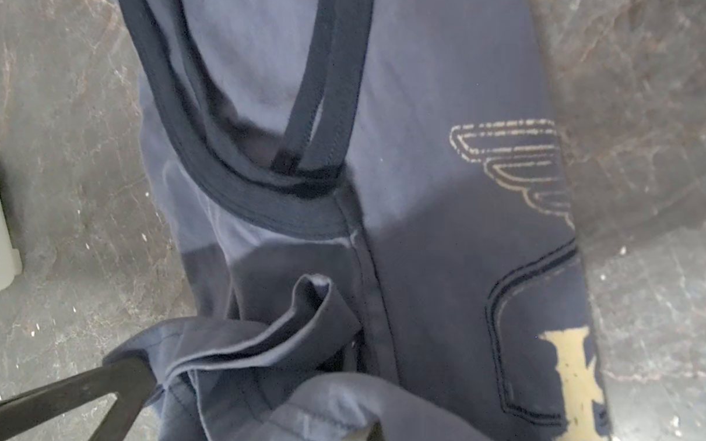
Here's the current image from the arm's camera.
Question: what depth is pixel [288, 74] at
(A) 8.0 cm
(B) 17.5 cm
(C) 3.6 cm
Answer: B

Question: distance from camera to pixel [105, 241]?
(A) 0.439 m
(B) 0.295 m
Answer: B

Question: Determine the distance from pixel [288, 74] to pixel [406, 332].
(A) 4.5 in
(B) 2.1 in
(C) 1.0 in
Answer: A

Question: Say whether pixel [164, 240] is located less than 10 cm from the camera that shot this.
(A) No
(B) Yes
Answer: A

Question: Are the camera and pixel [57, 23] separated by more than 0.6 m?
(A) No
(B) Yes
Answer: A

